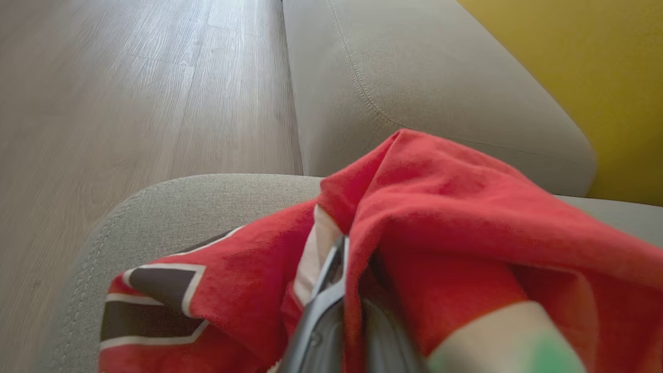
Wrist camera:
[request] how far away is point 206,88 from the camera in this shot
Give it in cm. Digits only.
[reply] 94
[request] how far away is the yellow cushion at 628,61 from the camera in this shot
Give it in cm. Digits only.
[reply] 58
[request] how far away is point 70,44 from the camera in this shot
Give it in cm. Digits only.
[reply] 91
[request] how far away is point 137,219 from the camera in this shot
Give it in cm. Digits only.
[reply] 25
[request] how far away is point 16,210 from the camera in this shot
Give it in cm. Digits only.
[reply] 56
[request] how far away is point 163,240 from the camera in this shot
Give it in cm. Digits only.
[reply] 23
